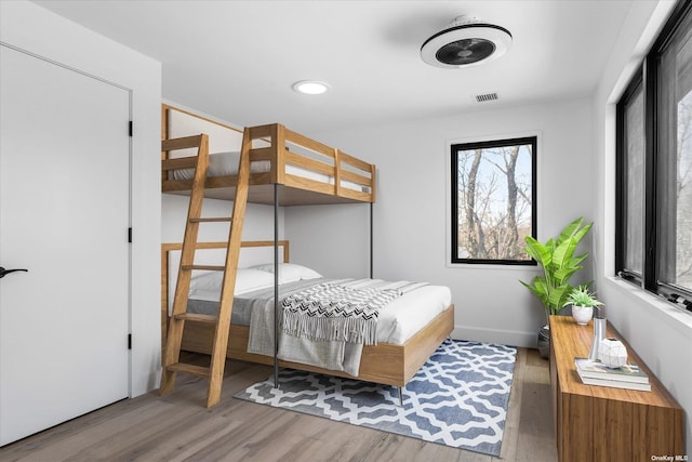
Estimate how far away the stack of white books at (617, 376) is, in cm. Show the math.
Endpoints: (575, 370), (648, 378)
Physical size ≈ 29.5 cm
Size in pixels = sqrt((648 - 575)^2 + (378 - 370)^2) = 73 px
Focal length ≈ 420 px
Distance from the camera = focal length * physical size / size in pixels = 420 * 29.5 / 73 = 169.7 cm
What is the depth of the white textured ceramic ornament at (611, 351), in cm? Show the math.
Endpoints: (612, 338), (612, 368)
Physical size ≈ 12.6 cm
Size in pixels = 368 - 338 = 30 px
Distance from the camera = focal length * physical size / size in pixels = 420 * 12.6 / 30 = 176.4 cm
